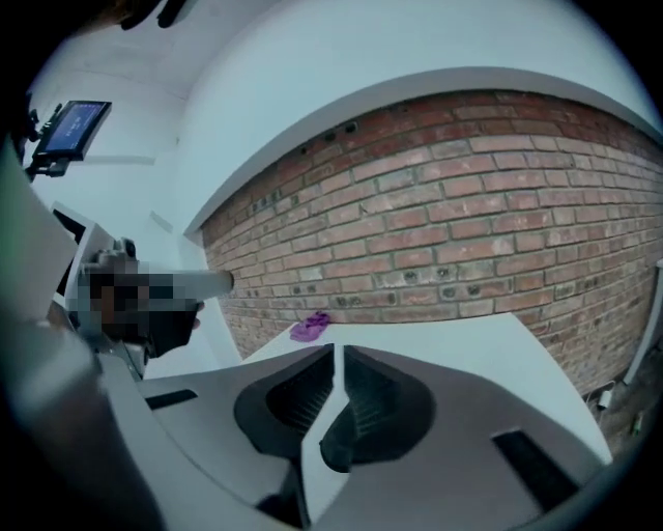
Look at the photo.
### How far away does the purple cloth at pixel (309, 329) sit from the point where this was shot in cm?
52.5

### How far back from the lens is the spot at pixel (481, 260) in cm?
34.1

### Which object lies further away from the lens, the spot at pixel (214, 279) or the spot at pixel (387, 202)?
spot at pixel (387, 202)

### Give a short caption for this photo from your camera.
Gripper over a white table by a brick wall

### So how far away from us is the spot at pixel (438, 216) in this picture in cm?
37.1

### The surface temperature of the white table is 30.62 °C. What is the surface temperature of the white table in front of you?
The white table's surface temperature is 30.62 °C.

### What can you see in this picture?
A gripper's jaws point towards a white table with a crumpled purple cloth on it, beside a brick wall, with a person whose face is pixelated and a mounted screen off to the left.

